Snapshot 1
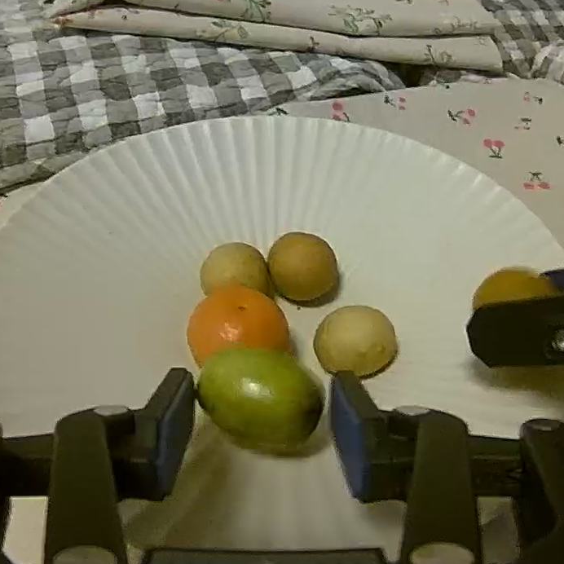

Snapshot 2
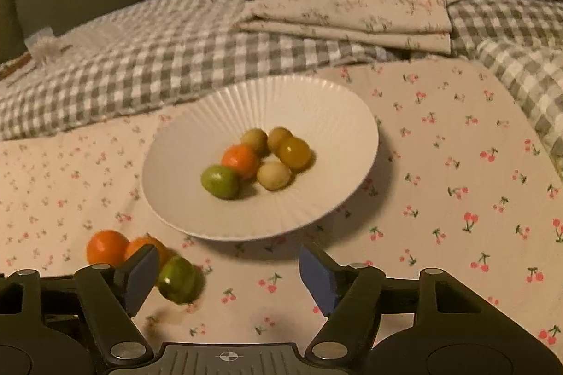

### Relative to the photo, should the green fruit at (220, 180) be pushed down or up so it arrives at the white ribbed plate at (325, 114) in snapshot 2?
Up

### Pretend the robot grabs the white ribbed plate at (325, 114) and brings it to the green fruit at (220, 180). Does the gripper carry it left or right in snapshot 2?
Left

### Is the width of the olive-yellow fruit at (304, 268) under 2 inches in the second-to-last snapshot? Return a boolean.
True

